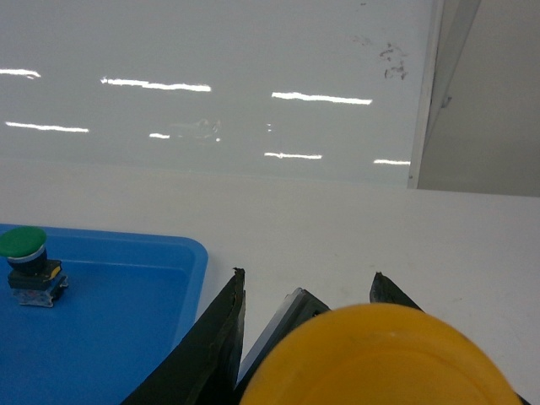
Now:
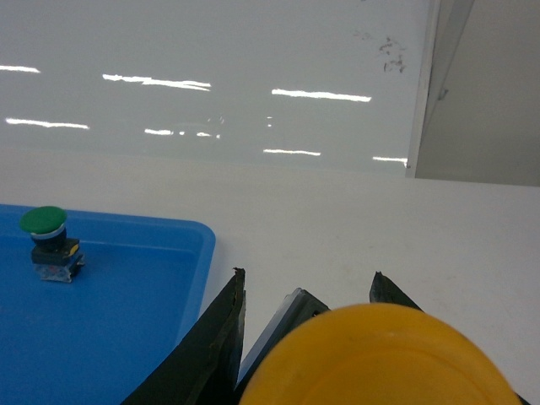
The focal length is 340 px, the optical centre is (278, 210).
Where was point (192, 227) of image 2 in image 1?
[183, 245]
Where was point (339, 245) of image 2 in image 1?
[338, 261]
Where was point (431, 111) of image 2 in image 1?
[434, 119]
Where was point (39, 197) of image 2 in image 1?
[24, 210]
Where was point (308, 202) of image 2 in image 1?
[306, 214]
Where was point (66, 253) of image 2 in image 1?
[46, 276]
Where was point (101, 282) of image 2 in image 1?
[85, 305]
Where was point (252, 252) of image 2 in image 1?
[247, 271]
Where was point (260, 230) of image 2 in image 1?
[255, 246]
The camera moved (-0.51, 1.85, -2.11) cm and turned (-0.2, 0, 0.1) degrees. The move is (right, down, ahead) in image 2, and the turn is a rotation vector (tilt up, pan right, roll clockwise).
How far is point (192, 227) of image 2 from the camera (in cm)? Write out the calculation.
Match in image 1: (183, 245)
Lens distortion: small
With the camera's turn undone = (183, 245) rotated by (0.2, 0, -0.1) degrees = (183, 244)
Disparity in y = 244 − 227 = 17 px
Pixels from centre = 244 − 210 = 34 px
Depth = (focal length × move down − pixels from centre × move ahead) / disparity = (340 × 1.85 − 34 × (-2.11)) / 17 = (629 − (-71.74)) / 17 = 700.74 / 17 = 41.2 cm
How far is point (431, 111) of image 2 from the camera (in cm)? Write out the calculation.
Match in image 1: (434, 119)
Lens distortion: small
With the camera's turn undone = (434, 119) rotated by (0.2, 0, -0.1) degrees = (434, 117)
Disparity in y = 117 − 111 = 6 px, too small to triangulate
Depth ≈ 67.2 cm
